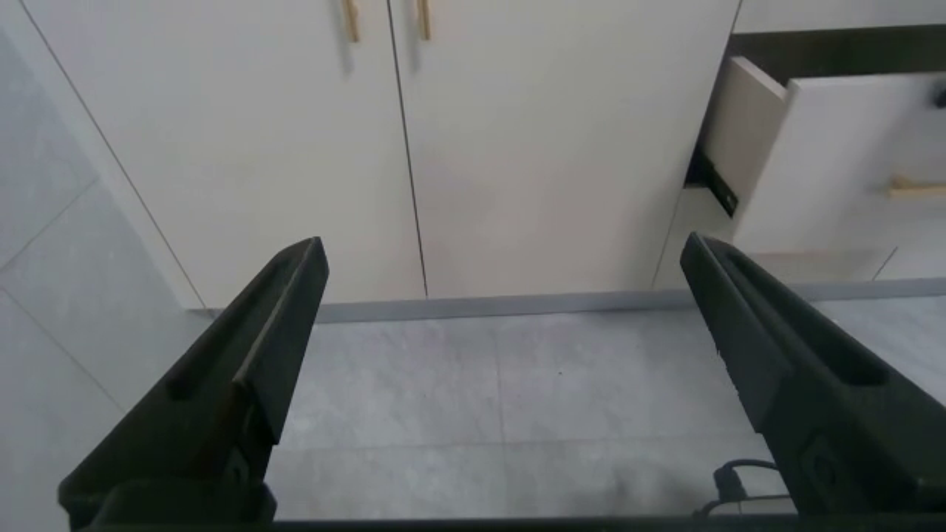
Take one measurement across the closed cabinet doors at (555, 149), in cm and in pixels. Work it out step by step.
Physical span: about 40.9 cm
Opposite edges: (411, 149), (692, 149)
Span in pixels = 692 - 411 = 281 px
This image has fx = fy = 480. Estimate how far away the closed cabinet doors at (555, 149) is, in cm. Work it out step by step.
Distance = focal length * physical span / span in pixels = 480 * 40.9 / 281 = 69.9 cm
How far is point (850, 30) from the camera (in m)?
0.594
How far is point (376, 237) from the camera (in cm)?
79.3
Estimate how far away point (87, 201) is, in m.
0.663
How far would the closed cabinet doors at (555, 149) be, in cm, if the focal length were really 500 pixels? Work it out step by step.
Distance = focal length * physical span / span in pixels = 500 * 40.9 / 281 = 72.8 cm
